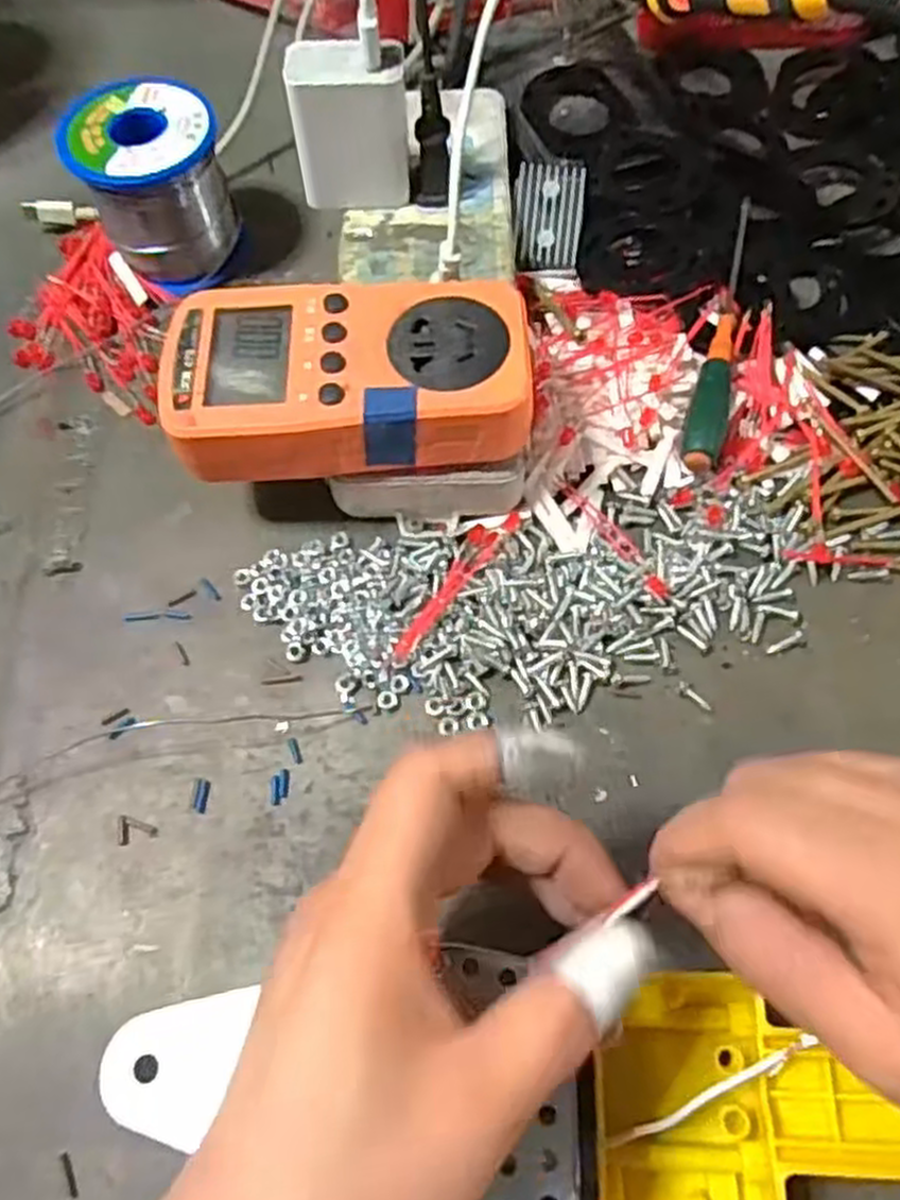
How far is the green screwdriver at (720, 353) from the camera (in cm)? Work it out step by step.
Opposite edges: (744, 200), (698, 474)
Real size across the line of sight: about 11.9 cm
Size in the image = sqrt((744 - 698)^2 + (474 - 200)^2) = 278 px
Focal length: about 830 px
Depth = focal length * real size / size in the image = 830 * 11.9 / 278 = 35.5 cm
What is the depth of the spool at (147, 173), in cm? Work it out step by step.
Opposite edges: (166, 78), (166, 291)
Real size across the line of sight: about 9.7 cm
Size in the image = 291 - 78 = 213 px
Depth = focal length * real size / size in the image = 830 * 9.7 / 213 = 37.8 cm
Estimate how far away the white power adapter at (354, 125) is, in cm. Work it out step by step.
Opposite edges: (348, 39), (347, 209)
Real size across the line of sight: about 7.2 cm
Size in the image = sqrt((348 - 347)^2 + (209 - 39)^2) = 170 px
Depth = focal length * real size / size in the image = 830 * 7.2 / 170 = 35.2 cm
